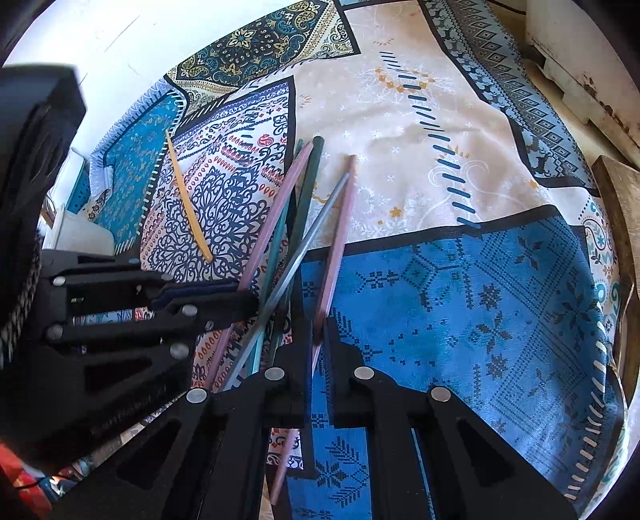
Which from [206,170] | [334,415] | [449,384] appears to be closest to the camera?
[334,415]

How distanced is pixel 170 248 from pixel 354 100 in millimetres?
198

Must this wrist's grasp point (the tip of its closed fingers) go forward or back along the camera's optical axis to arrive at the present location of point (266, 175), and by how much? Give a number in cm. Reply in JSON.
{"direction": "forward", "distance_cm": 3.6}

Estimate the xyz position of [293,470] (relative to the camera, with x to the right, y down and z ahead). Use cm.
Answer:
(-1.1, 12.3, 11.0)

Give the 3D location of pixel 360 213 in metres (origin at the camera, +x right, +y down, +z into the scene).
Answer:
(0.027, -0.030, 0.139)

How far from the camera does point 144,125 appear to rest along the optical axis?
0.295 metres

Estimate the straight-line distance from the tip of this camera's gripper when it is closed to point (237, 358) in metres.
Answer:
0.048

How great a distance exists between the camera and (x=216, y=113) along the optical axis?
0.220 meters

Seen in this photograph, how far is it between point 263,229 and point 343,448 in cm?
13.4

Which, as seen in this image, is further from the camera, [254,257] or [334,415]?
[254,257]

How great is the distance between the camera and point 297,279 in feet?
0.463

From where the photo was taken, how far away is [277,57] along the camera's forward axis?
22.1cm

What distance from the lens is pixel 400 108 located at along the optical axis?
149 mm

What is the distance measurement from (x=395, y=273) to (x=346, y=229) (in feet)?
0.121

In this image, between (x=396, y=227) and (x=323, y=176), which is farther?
(x=323, y=176)

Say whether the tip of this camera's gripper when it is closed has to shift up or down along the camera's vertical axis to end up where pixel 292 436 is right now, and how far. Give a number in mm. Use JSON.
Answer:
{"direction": "down", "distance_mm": 61}

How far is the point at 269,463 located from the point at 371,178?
0.188 meters

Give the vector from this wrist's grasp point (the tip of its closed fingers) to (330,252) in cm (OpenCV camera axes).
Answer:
(0.9, -4.3, 0.5)

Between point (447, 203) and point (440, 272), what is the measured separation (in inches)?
1.62

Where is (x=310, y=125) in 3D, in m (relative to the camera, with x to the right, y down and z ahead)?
(-0.002, -0.108, 0.170)

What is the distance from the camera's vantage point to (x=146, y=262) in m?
0.198

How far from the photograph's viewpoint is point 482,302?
0.104 meters

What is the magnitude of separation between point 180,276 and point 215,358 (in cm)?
7.5

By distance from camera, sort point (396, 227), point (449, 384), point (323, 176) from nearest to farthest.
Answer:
1. point (449, 384)
2. point (396, 227)
3. point (323, 176)

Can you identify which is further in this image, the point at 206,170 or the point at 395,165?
the point at 206,170

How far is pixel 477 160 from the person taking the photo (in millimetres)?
119

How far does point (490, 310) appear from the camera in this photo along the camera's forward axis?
0.333 feet
